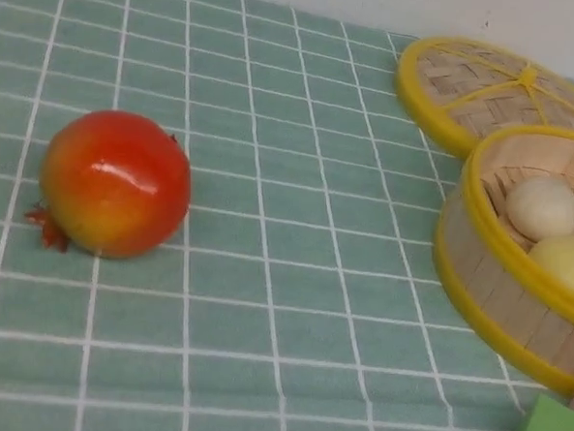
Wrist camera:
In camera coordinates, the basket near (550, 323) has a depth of 49.1cm.
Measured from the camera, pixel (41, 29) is 65.0cm away.
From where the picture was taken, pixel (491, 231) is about 51.4cm away.
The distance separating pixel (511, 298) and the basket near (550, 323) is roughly 2.7cm.
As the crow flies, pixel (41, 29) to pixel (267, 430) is 36.0cm.
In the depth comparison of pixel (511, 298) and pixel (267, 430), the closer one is pixel (267, 430).
